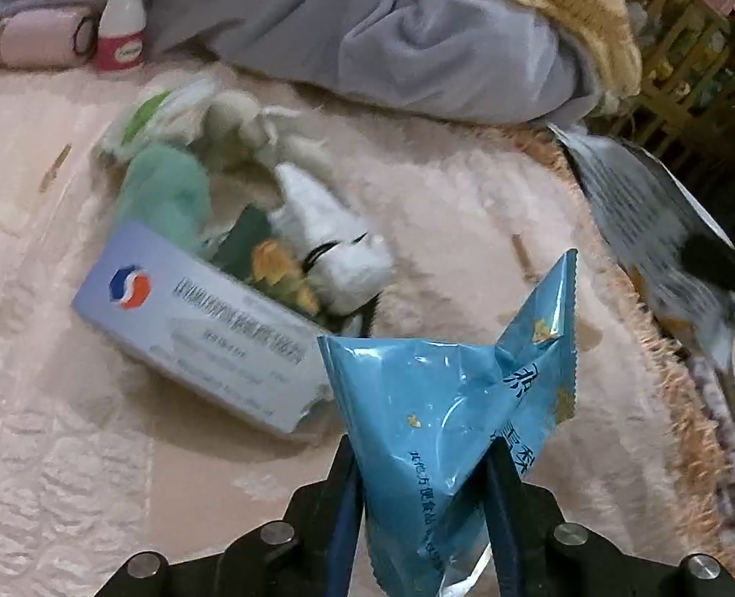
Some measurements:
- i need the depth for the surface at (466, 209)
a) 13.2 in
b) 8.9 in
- a) 13.2 in
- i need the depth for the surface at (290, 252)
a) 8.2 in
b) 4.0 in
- a) 8.2 in
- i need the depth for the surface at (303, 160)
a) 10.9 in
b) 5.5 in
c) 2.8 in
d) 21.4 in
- a) 10.9 in
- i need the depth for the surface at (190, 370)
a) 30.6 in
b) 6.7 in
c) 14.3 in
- b) 6.7 in
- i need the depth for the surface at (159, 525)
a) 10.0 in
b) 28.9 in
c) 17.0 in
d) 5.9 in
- d) 5.9 in
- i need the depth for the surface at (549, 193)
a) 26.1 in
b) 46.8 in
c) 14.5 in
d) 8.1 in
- c) 14.5 in
